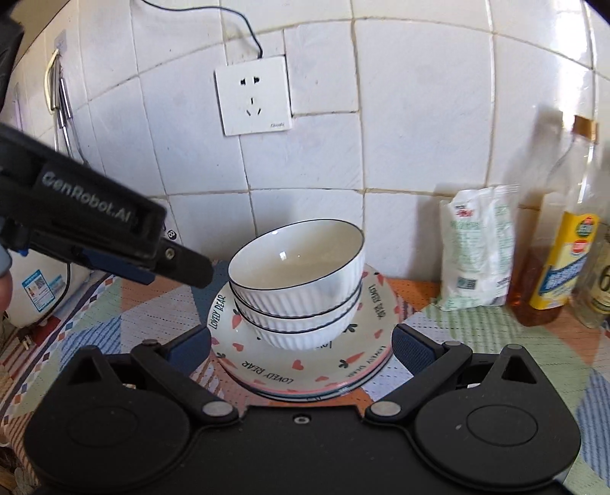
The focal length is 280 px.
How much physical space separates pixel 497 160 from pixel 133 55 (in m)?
0.51

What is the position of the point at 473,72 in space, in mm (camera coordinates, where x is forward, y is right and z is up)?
(205, 182, 201)

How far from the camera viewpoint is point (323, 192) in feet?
1.14

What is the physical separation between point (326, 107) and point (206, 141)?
0.17 metres

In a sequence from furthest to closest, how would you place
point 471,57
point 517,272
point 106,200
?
1. point 517,272
2. point 471,57
3. point 106,200

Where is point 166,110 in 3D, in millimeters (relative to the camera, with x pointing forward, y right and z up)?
(326, -190, 217)

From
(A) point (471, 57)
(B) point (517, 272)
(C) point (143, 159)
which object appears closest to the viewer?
(A) point (471, 57)

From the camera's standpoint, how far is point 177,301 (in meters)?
0.39

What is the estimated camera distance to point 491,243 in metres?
0.27

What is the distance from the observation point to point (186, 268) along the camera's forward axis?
4.74 inches

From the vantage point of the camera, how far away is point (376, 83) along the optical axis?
24.9 cm

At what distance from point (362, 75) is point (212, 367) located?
14.17 inches

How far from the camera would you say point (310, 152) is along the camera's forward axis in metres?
0.32

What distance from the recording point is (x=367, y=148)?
298 mm

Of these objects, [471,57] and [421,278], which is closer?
[471,57]

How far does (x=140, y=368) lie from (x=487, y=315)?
373mm

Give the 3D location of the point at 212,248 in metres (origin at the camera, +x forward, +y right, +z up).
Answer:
(0.454, -0.147, 0.023)

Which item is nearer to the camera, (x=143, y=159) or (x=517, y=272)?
(x=517, y=272)

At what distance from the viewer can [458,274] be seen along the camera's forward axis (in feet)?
0.95

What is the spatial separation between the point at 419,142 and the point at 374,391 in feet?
0.88

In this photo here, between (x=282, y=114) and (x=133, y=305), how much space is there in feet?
1.16

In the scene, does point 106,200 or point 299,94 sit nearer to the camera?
point 106,200

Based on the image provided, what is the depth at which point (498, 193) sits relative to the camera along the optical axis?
0.27 metres
